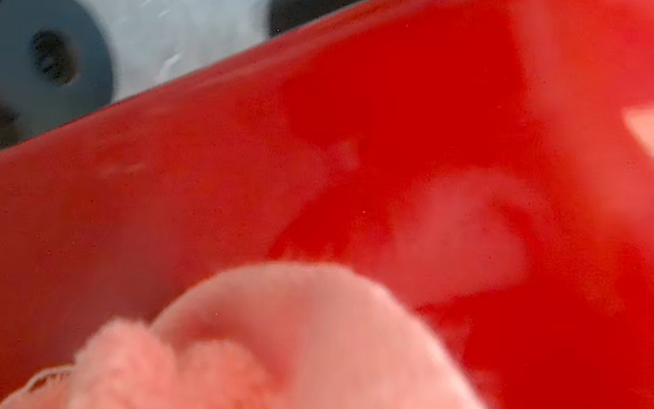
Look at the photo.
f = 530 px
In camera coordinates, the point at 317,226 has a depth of 9.6 cm.
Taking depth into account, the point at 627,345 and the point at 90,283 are 9.9 cm apart.
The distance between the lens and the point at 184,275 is 10.8 cm.
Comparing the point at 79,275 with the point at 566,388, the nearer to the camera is the point at 566,388.
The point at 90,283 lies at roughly 11.9 cm from the camera.
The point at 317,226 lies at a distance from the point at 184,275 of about 3.2 cm.
